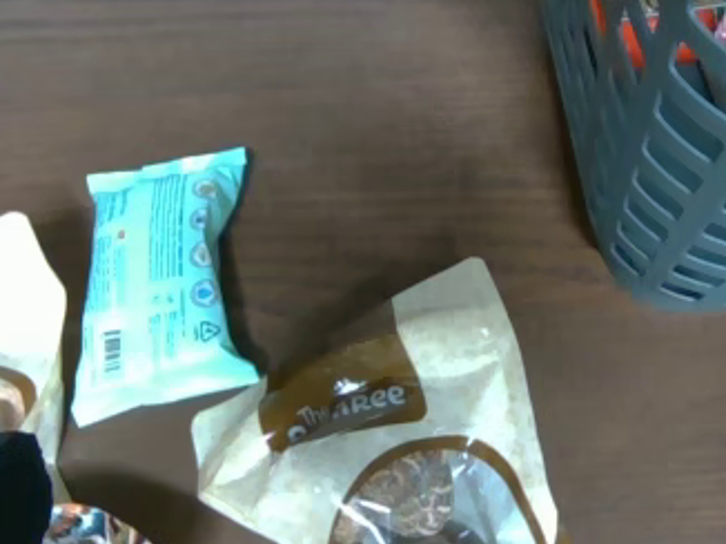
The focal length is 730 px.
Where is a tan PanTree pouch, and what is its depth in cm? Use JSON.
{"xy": [370, 455], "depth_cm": 28.3}
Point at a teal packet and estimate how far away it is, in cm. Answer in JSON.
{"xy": [157, 351], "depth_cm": 32.3}
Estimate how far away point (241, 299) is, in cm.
36.6
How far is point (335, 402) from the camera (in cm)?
30.0
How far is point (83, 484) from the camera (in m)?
0.33
